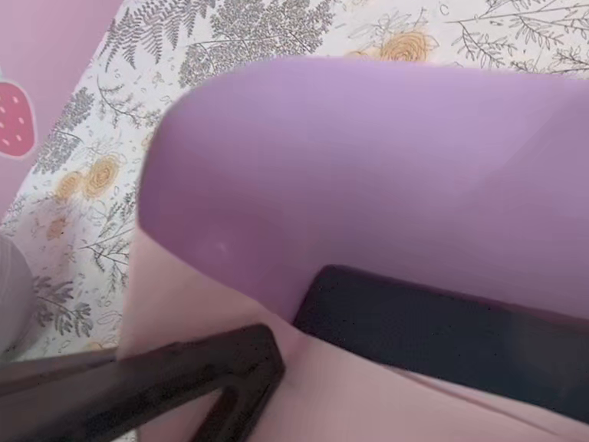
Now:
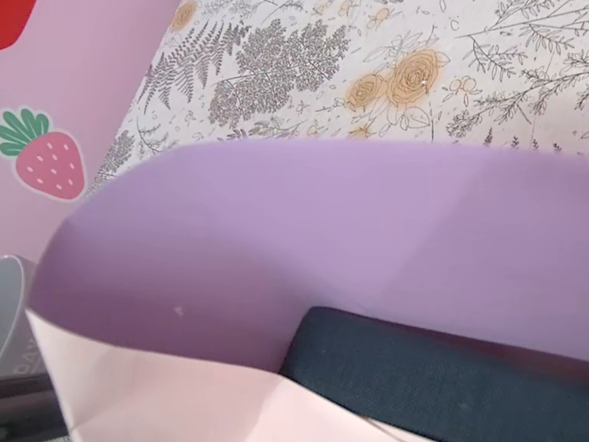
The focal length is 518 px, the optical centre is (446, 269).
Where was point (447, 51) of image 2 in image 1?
[436, 35]
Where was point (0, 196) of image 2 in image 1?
out of view
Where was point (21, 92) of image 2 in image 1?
out of view
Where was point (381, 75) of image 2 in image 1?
[367, 53]
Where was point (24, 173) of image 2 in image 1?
out of view
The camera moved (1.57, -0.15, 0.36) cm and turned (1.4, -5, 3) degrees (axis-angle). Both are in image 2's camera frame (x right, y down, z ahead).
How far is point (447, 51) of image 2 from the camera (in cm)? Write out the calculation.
In image 1: (436, 35)
Lens distortion: small, but non-square pixels can throw off triangulation
Depth ≈ 34.8 cm
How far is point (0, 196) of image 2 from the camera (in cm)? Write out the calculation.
In image 1: out of view, so can't triangulate
Depth ≈ 51.5 cm
